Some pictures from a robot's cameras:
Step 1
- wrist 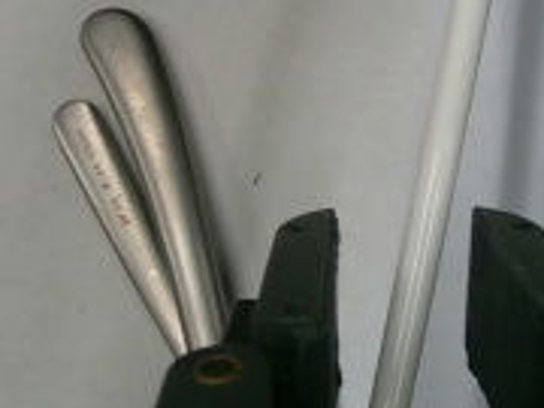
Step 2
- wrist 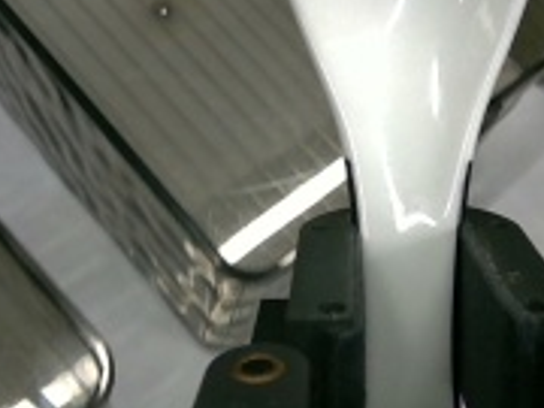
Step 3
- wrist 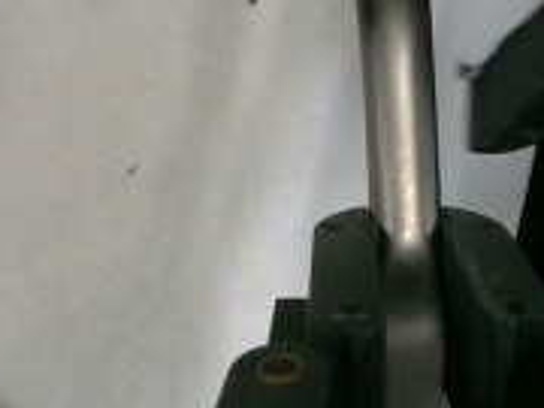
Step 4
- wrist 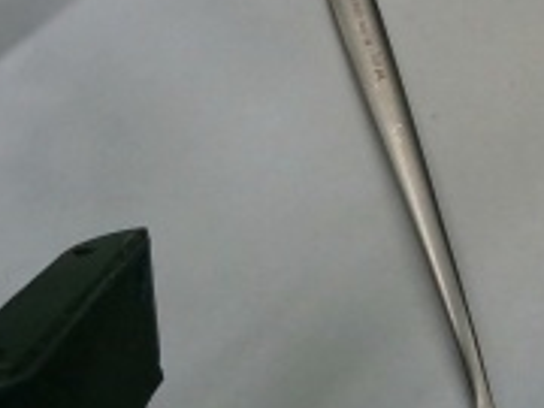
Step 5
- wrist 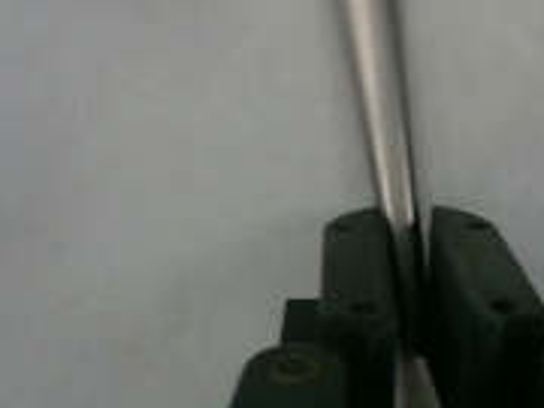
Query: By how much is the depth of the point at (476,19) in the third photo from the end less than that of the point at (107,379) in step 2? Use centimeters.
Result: 3.1 cm
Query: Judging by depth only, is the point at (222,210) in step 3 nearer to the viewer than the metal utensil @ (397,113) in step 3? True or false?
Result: false
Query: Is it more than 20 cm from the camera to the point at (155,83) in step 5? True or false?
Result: false
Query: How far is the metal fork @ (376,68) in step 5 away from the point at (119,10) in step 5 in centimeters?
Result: about 4.4 cm
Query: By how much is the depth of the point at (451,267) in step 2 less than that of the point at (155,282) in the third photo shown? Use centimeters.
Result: 8.5 cm
